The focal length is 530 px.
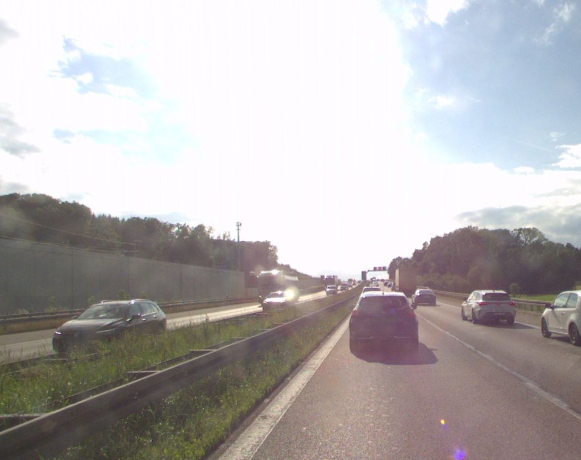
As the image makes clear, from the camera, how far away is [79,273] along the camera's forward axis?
4858cm

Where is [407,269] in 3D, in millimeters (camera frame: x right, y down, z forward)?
(17053, 5468, 74184)

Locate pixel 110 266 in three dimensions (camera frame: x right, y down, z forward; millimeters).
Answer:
(-16413, 3631, 53677)

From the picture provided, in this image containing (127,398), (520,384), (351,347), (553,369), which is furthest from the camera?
(351,347)

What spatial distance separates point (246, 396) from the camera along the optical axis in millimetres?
7096

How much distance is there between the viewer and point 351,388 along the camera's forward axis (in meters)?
7.97

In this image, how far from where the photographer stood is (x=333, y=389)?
7.92 metres

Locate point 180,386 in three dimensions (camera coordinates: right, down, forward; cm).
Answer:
(-118, 173, 609)

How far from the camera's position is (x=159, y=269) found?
65.0 meters

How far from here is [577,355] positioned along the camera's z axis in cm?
1074

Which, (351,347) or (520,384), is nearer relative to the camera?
(520,384)

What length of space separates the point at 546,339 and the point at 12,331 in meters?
26.3

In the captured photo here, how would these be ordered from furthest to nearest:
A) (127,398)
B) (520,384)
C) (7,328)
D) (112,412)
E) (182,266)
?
1. (182,266)
2. (7,328)
3. (520,384)
4. (127,398)
5. (112,412)

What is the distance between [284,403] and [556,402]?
361 cm

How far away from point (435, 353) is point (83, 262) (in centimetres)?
4250

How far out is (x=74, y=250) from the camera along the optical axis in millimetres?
48167

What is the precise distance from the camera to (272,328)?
12.2 metres

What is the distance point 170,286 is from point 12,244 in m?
28.4

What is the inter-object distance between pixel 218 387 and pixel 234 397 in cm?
29

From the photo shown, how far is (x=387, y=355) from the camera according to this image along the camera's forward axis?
1175 cm

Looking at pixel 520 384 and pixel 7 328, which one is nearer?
pixel 520 384

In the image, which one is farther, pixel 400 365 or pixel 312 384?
pixel 400 365

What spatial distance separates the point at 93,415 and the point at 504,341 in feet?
41.1
